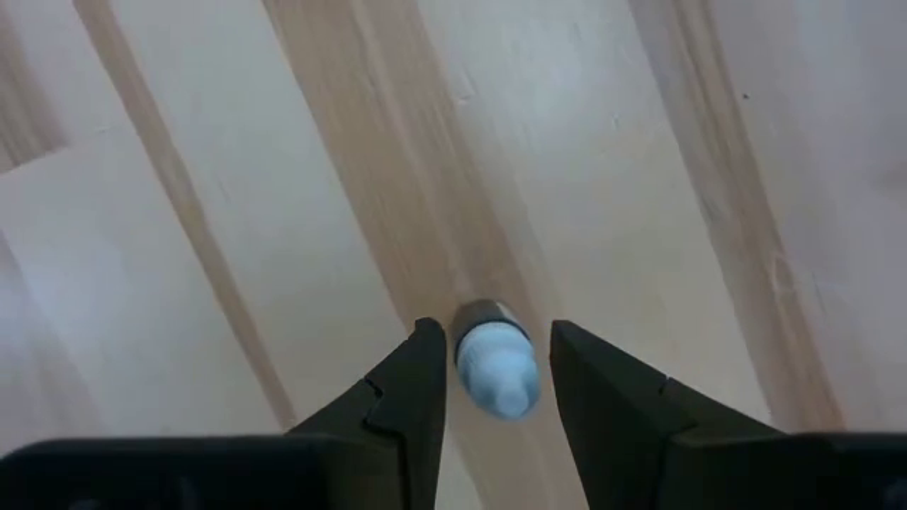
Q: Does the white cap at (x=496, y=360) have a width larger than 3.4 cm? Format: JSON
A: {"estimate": false}
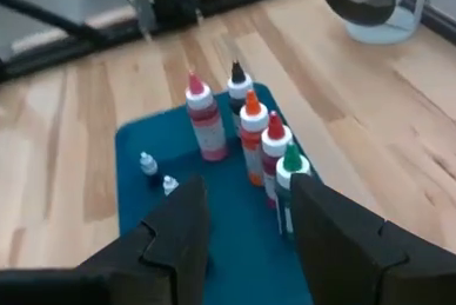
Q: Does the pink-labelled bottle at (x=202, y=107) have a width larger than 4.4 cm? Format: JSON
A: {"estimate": false}
